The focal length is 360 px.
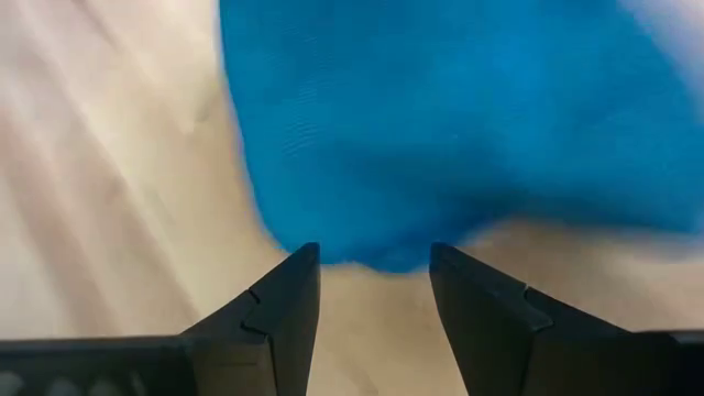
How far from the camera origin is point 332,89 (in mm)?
148

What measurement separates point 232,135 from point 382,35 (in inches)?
3.13

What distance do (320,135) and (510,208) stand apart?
0.077 meters

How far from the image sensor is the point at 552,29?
11.8cm

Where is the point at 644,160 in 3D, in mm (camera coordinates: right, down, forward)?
(87, -11, 105)

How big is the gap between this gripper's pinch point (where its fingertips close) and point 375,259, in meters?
0.024

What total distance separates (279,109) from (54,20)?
19.7 cm

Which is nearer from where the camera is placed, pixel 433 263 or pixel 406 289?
pixel 433 263

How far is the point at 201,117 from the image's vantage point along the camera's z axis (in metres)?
0.174

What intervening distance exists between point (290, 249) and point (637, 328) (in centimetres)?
11.7

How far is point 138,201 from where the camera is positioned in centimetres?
18.3

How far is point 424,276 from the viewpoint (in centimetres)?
12.6

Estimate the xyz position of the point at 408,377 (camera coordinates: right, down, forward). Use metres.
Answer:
(0.020, 0.063, 0.123)

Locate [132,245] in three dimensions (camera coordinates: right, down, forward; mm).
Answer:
(-110, 25, 181)

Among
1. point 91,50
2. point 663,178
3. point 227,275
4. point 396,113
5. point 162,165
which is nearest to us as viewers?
point 663,178

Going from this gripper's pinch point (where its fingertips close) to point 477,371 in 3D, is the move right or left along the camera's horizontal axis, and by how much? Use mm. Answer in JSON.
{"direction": "right", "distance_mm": 18}

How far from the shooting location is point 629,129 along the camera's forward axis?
10.7 centimetres

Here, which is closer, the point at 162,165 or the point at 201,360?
the point at 201,360

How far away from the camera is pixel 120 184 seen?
7.47 inches

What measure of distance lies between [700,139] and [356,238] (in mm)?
108

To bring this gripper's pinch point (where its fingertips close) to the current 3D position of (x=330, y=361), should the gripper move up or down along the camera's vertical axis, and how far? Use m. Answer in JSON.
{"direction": "down", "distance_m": 0.043}

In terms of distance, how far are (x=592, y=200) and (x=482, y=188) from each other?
32 mm

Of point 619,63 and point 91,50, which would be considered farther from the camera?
point 91,50

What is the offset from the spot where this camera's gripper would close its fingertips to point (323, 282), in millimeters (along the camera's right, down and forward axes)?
(-21, 15, 30)

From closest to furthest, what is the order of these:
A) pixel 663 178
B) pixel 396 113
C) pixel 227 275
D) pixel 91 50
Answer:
pixel 663 178 < pixel 396 113 < pixel 227 275 < pixel 91 50

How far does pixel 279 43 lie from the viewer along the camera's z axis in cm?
16.0

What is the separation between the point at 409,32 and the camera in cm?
13.8
